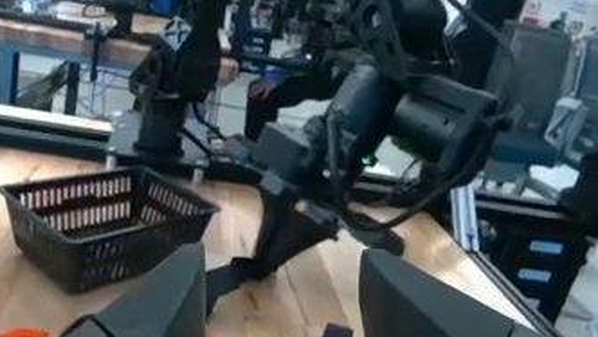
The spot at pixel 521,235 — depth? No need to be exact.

33 inches

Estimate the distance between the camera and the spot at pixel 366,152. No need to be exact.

19 inches

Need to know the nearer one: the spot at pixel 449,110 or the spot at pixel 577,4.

the spot at pixel 449,110

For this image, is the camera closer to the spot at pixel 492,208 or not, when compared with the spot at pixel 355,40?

no

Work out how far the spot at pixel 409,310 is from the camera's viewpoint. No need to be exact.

3 inches

